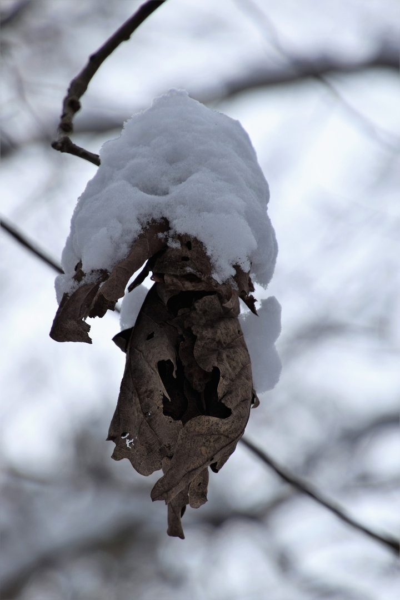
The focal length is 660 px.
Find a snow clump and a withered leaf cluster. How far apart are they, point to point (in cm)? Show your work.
Snow clump: at (176, 190), depth ≈ 23.4 cm
Withered leaf cluster: at (173, 365), depth ≈ 22.5 cm
Gap in the image plane ≈ 6.1 cm
Depth gap = 23.4 - 22.5 = 0.9 cm
Total distance = √(gap in the image plane² + depth gap²) = √(6.1² + 0.9²) = 6.2 cm
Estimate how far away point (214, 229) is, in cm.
22.4
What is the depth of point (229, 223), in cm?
22.9
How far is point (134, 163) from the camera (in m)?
0.24
